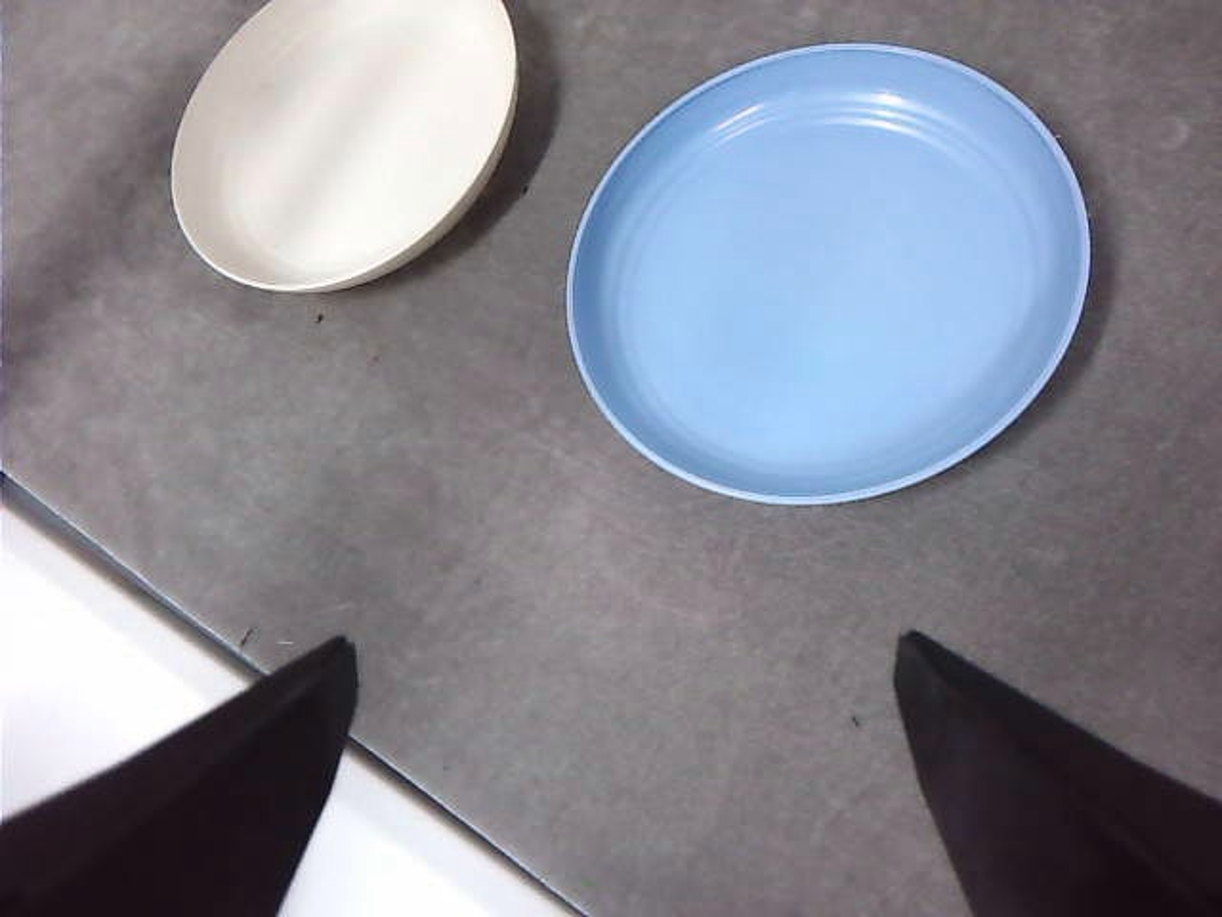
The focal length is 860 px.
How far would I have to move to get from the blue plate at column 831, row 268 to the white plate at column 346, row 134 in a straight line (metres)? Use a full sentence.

The white plate at column 346, row 134 lies at a distance from the blue plate at column 831, row 268 of about 0.270 m.

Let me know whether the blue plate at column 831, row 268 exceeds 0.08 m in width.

Yes

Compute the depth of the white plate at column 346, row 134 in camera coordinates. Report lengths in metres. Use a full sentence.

The white plate at column 346, row 134 is at a depth of 0.457 m.

